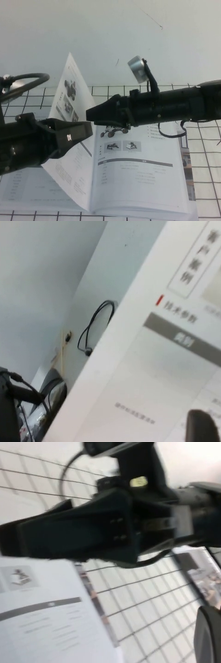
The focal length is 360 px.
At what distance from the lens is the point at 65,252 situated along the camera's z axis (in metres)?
1.297

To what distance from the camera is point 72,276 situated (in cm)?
135.5

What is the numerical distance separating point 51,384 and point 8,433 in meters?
0.342

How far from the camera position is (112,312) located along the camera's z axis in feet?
2.697

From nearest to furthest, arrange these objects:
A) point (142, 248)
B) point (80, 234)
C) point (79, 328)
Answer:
point (142, 248) < point (79, 328) < point (80, 234)

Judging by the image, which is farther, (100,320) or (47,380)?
(47,380)

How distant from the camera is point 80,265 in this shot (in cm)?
133.6

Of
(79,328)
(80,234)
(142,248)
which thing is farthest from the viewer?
(80,234)

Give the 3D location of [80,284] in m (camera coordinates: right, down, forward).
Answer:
(-0.100, -0.157, 1.209)

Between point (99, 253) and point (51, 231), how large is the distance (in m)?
0.222

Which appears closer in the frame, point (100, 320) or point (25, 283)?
point (100, 320)

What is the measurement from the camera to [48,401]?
971mm

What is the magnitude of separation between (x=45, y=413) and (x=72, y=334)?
0.808 feet

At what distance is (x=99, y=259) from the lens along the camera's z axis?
1107 mm

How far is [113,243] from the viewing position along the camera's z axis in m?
1.030

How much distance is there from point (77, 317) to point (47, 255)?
1.075 ft

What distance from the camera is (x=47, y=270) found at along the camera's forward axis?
52.13 inches

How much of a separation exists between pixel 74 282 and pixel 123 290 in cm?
58.9

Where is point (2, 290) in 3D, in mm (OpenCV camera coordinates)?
(-389, -149, 1330)

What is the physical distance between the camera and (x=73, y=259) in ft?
4.324

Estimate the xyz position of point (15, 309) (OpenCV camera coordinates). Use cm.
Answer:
(-35.9, -8.1, 137.9)

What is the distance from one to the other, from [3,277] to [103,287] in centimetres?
50.0

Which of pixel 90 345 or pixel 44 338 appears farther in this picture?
pixel 44 338
